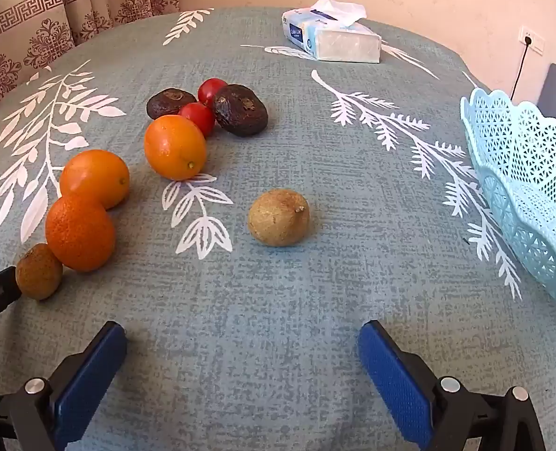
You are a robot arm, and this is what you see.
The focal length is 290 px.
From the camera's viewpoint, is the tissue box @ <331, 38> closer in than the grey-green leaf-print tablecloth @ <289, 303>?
Nope.
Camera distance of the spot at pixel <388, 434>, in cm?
About 8.2 centimeters.
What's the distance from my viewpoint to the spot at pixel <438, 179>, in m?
About 0.182 meters.
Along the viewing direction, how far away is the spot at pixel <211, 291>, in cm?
About 12.1 centimeters.
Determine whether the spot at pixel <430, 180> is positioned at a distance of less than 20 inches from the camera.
Yep.
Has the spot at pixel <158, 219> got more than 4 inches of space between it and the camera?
Yep.
